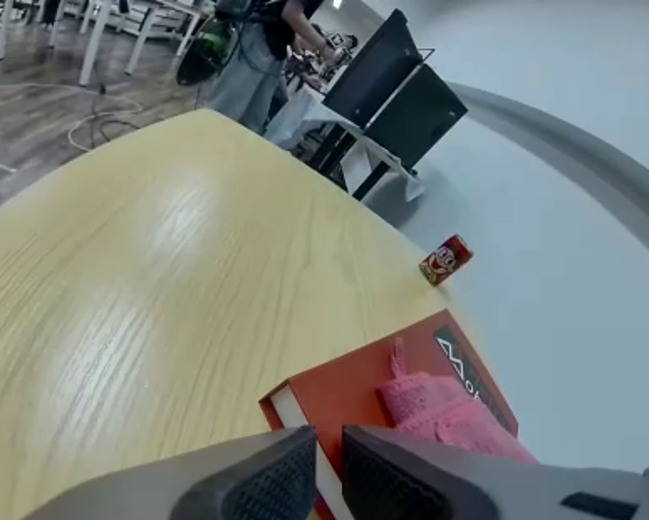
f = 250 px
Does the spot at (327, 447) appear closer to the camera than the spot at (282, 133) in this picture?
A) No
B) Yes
B)
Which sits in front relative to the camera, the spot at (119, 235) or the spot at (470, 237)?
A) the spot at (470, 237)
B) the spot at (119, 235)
B)
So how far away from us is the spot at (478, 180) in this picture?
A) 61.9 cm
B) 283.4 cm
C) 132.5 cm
C)
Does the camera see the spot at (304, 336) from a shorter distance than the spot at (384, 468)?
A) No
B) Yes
A)
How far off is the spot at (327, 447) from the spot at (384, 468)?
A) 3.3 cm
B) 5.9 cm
A)
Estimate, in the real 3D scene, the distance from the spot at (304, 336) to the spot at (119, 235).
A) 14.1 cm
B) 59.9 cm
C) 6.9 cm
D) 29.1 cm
A)
